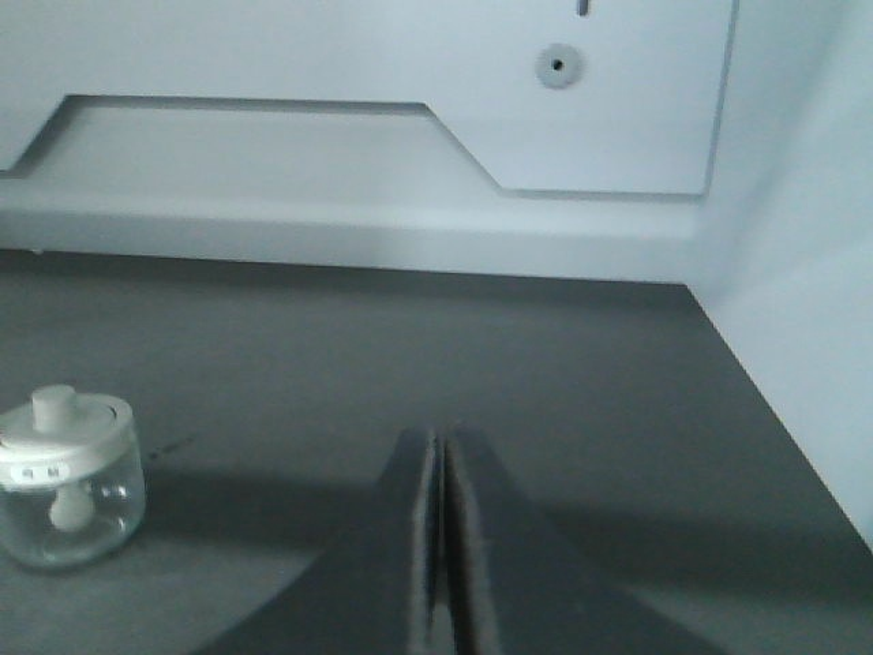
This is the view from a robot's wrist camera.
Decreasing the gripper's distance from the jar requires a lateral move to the left.
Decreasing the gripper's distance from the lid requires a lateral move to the left.
